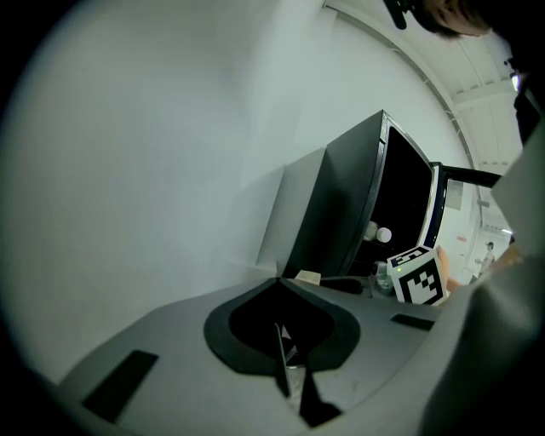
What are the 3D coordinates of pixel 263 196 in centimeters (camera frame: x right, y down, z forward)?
(-5.3, -8.5, 52.7)

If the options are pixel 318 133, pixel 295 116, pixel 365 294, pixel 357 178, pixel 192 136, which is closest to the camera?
pixel 365 294

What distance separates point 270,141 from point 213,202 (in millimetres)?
342

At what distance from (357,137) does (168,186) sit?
0.73 m

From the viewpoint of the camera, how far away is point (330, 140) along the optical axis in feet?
1.91

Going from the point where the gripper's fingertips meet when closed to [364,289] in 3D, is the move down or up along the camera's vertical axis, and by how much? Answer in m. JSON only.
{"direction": "down", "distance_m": 0.055}

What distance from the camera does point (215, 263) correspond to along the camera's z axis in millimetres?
532

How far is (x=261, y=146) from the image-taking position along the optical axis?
48.8cm

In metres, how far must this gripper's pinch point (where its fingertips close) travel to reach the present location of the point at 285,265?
0.61

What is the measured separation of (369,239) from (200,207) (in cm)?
64.6

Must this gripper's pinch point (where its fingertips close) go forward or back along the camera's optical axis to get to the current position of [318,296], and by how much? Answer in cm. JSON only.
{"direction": "back", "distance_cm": 4.3}

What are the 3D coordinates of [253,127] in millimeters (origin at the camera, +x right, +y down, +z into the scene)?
(-93, -363, 456)

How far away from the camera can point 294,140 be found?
56.3 cm

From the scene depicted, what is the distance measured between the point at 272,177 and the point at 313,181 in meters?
0.22

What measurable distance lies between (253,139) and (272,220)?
371 millimetres

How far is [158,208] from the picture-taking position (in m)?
0.43

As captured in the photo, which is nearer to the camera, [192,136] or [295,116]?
[192,136]

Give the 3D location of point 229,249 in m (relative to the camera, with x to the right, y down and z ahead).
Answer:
(-0.206, 0.147, 0.537)

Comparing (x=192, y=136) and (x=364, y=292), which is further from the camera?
(x=192, y=136)

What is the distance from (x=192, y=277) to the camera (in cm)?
52.0

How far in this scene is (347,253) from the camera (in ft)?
0.96

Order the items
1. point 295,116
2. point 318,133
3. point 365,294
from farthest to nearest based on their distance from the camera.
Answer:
point 318,133
point 295,116
point 365,294

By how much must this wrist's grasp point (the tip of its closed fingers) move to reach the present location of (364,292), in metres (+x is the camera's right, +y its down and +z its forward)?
(0.117, 0.054, 0.035)

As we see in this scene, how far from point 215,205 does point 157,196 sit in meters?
0.26

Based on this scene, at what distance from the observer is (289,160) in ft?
1.91

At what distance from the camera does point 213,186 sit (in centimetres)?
47.4

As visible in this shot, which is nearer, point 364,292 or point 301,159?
point 364,292
